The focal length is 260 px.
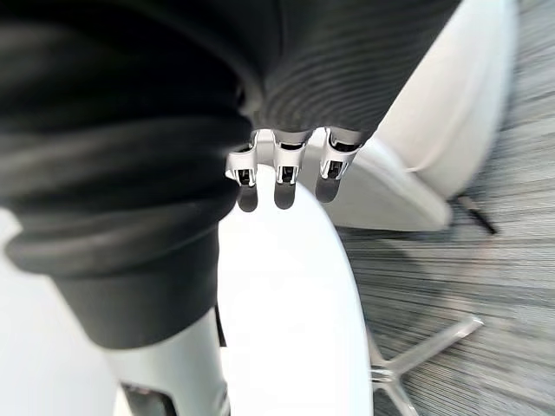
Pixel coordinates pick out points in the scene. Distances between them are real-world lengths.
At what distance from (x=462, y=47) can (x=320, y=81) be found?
1.410 ft

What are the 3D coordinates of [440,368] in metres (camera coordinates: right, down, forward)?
(0.376, 0.328, 0.570)

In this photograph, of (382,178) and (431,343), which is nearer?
(382,178)

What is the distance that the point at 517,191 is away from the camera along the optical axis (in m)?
0.558

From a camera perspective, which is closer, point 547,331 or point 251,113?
point 251,113

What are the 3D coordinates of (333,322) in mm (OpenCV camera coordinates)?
(53, 86, 217)

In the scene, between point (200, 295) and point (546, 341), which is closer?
point (200, 295)

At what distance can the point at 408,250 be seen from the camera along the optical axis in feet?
2.344

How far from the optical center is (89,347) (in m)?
0.699

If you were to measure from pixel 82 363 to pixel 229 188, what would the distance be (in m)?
0.884

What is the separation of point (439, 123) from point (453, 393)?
545 millimetres

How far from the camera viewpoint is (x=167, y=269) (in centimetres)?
5.8

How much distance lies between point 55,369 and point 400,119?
95.0cm

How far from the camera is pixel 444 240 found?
649 mm

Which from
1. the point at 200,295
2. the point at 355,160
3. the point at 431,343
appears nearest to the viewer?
the point at 200,295

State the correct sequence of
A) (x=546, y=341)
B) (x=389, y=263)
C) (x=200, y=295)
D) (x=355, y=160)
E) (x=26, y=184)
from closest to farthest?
(x=26, y=184), (x=200, y=295), (x=355, y=160), (x=546, y=341), (x=389, y=263)

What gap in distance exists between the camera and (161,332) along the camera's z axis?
63 mm

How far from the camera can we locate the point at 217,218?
61mm

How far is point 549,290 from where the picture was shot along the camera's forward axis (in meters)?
0.470

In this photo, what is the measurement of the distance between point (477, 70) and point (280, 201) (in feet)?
1.244

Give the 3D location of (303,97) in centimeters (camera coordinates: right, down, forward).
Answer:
(0.9, -3.1, 6.7)

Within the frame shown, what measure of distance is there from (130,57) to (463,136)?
18.13 inches

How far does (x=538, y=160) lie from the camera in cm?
54.4
